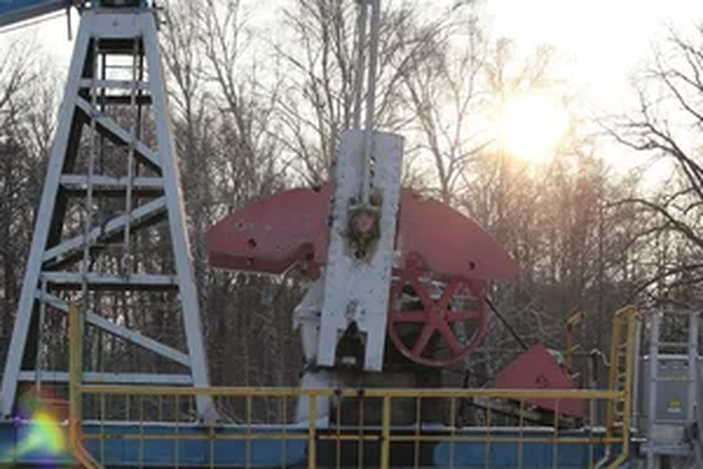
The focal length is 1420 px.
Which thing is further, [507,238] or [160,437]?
[507,238]

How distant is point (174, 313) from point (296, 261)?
67.6ft

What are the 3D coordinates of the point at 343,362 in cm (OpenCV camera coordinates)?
(-5, 85, 947)

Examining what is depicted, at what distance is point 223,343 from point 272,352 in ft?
4.14

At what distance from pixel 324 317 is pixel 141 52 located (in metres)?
2.53

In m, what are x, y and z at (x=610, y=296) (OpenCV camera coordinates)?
(6.08, 1.47, 33.75)

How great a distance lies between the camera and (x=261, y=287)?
97.7 feet

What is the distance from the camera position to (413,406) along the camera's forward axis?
976 centimetres

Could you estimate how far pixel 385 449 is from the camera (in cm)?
872

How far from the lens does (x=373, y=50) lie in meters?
9.64

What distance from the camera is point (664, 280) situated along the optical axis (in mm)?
27630

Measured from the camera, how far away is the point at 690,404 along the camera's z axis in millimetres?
9417

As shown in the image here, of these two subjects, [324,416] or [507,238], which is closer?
[324,416]

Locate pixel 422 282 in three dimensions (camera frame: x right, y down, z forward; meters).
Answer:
(0.49, 0.33, 9.86)

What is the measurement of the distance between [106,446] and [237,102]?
20205 millimetres

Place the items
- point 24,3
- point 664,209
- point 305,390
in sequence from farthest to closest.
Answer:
point 664,209 → point 24,3 → point 305,390

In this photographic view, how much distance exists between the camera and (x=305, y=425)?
924cm

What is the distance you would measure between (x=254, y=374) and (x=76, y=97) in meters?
20.1

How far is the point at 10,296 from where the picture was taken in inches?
1256

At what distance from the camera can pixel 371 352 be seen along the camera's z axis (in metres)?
9.32

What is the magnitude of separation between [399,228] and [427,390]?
126 centimetres

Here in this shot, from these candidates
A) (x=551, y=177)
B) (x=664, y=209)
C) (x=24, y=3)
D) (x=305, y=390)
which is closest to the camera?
(x=305, y=390)
